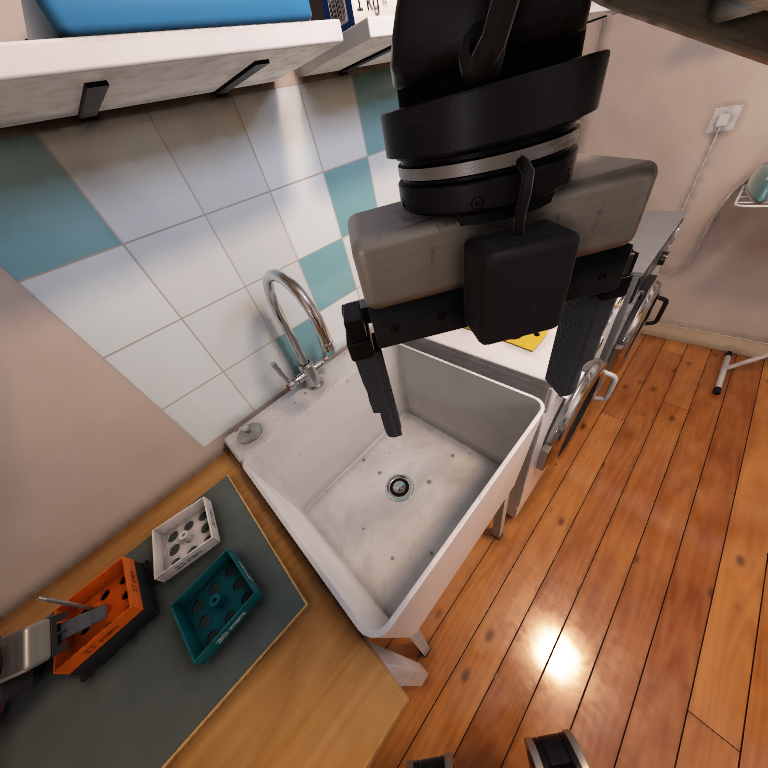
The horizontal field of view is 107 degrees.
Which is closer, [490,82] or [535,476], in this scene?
[490,82]

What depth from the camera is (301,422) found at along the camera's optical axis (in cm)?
77.7

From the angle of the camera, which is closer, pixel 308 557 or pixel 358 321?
pixel 358 321

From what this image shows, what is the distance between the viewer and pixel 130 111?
0.447 meters

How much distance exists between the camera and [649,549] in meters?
1.087

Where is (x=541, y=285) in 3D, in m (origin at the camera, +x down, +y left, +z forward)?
(-0.034, -0.054, 0.097)

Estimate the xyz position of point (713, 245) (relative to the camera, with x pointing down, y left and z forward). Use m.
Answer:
(-0.711, -1.691, 1.457)

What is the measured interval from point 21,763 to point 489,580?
119.8cm

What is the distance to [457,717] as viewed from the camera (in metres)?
0.889

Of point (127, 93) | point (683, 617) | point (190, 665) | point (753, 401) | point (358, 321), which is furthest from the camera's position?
point (753, 401)

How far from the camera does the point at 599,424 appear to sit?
1.495 meters

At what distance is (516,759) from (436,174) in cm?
139.8

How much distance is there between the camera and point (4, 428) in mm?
480

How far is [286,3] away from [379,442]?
3.175 ft

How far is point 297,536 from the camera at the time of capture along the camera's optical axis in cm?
53.2

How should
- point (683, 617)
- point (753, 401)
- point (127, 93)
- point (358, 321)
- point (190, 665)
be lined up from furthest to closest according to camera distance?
point (753, 401) > point (683, 617) > point (190, 665) > point (127, 93) > point (358, 321)

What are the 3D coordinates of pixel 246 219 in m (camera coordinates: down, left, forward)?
(-0.354, 0.295, 0.610)

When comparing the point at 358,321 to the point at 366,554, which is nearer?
the point at 358,321

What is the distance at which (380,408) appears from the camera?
6.94 inches

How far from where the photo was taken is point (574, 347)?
0.167 m

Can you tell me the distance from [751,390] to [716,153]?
1156 mm

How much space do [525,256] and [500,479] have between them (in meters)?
0.575

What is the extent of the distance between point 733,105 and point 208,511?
2403mm
